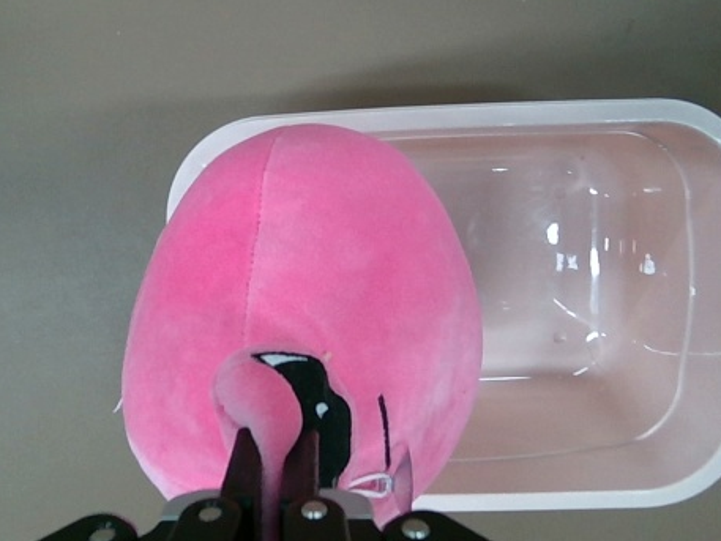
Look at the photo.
Is the tub at column 691, row 333 more than 800 millimetres from where the picture was taken? Write 1 for yes and 0 for no.
0

Is the toy at column 298, row 286 more than 300 millimetres from where the picture was taken? Write 1 for yes and 0 for no.
0

Is pixel column 56, row 518 more than 390 millimetres from where the picture was taken? Write 1 for yes and 0 for no.
1

